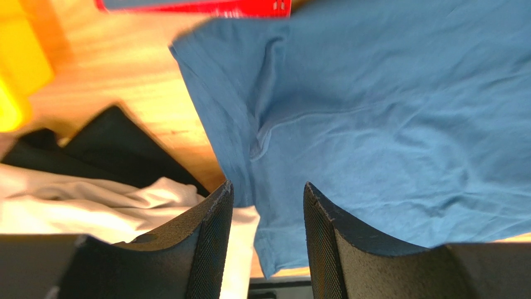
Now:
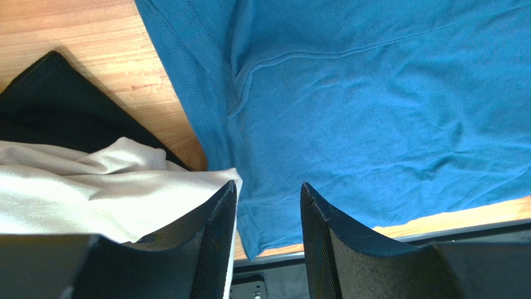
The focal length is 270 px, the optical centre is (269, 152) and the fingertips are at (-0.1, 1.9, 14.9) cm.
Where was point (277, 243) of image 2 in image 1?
[292, 265]
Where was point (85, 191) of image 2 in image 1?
[131, 222]
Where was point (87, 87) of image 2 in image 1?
[137, 133]
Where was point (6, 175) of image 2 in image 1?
[76, 208]
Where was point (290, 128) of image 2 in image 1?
[305, 167]
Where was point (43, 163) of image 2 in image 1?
[100, 197]
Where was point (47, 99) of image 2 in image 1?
[105, 143]
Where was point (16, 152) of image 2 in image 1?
[82, 188]
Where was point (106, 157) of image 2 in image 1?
[149, 194]
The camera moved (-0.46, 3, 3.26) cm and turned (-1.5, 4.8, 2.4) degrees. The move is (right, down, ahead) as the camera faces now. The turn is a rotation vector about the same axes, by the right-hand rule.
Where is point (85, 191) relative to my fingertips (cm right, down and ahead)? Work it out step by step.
In image 1: (131, 222)
Lens distortion: small
Without the rotation = (131, 222) rotated by (1.5, -4.8, -2.4) degrees = (105, 224)
Disparity in y = 224 - 191 = 33 px
Pixels from centre = 224 - 152 = 72 px
Depth = (focal length × move down - pixels from centre × move ahead) / disparity = (270 × 3 - 72 × 3.26) / 33 = (810 - 234.72) / 33 = 575.28 / 33 = 17.4 cm
Right of the camera ≈ -12.0 cm
Down from the camera ≈ 2.6 cm
From the fingertips = (right, down, depth) - fingertips = (-12.0, 2.6, 17.4) - (-0.1, 1.9, 14.9) = (-11.9, 0.7, 2.5) cm
Would the fingertips close on that exact spot? no
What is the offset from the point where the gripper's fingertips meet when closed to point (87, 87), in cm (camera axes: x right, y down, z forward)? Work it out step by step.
In image 1: (137, 133)
Lens distortion: small
Without the rotation = (137, 133) rotated by (1.5, -4.8, -2.4) degrees = (107, 131)
Disparity in y = 131 - 87 = 44 px
Pixels from centre = 131 - 152 = -21 px
Depth = (focal length × move down - pixels from centre × move ahead) / disparity = (270 × 3 - (-21) × 3.26) / 44 = (810 - (-68.46)) / 44 = 878.46 / 44 = 20.0 cm
Right of the camera = (x - centre x) × depth / focal length = (87 - 269) × 20.0 / 270 = -13.5 cm
Down from the camera = (y - centre y) × depth / focal length = (87 - 152) × 20.0 / 270 = -4.8 cm
From the fingertips = (right, down, depth) - fingertips = (-13.5, -4.8, 20.0) - (-0.1, 1.9, 14.9) = (-13.4, -6.7, 5.1) cm
Would the fingertips close on that exact spot? no
